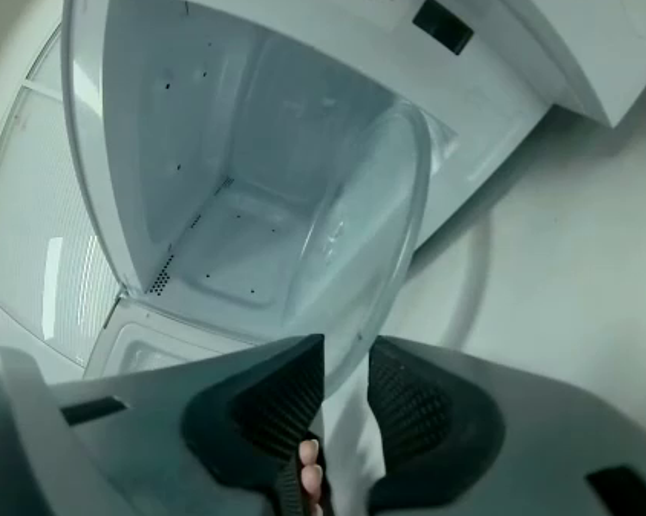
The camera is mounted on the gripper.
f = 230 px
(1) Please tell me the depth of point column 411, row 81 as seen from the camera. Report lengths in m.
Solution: 0.076 m
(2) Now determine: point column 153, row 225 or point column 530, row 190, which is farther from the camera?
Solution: Point column 153, row 225
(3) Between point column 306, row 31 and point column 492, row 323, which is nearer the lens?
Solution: Point column 306, row 31
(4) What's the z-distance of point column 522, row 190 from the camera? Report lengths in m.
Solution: 0.100 m
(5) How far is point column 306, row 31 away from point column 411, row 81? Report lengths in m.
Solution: 0.048 m
